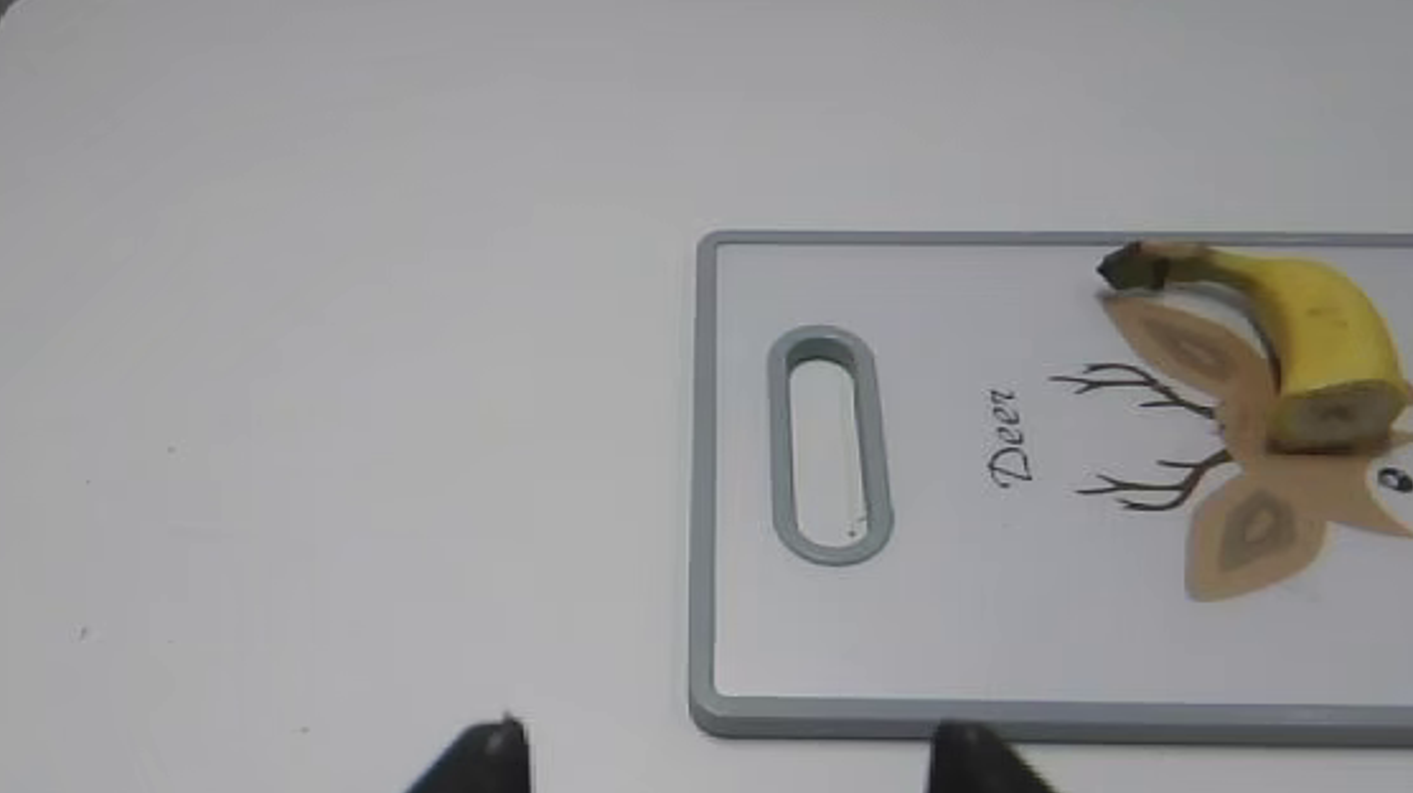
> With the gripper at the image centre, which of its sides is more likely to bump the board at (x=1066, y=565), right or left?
right
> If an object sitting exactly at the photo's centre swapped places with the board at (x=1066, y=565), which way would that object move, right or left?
right
